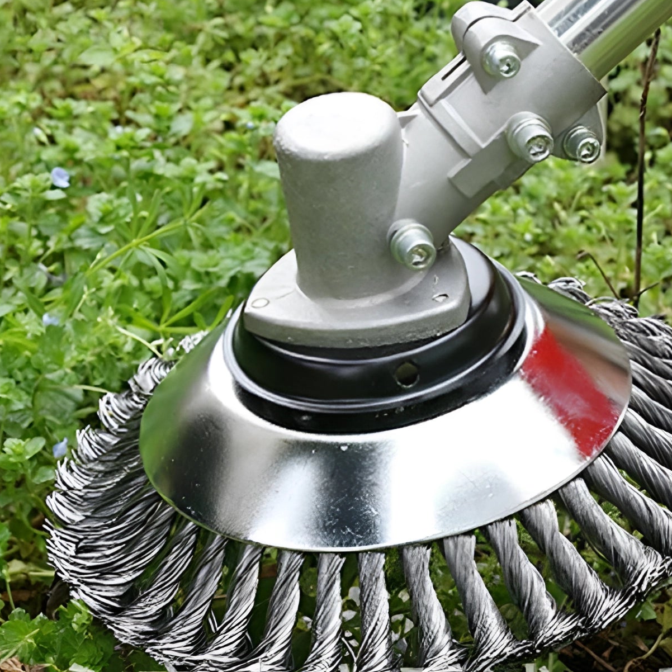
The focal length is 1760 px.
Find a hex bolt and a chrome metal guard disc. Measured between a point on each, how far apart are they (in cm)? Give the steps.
Hex bolt: at (529, 137), depth ≈ 49.0 cm
Chrome metal guard disc: at (397, 461), depth ≈ 49.5 cm
Offset in the image plane ≈ 9.8 cm
Depth offset = 49.5 - 49.0 = 0.5 cm
Distance = sqrt(offset in the image plane^2 + depth offset^2) = sqrt(9.8^2 + 0.5^2) = 9.8 cm
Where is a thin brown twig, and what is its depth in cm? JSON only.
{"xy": [640, 170], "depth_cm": 67.3}
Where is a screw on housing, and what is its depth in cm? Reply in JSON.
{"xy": [413, 246], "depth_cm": 49.3}
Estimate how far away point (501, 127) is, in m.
0.500
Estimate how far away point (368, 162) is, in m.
0.488
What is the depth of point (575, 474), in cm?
50.4
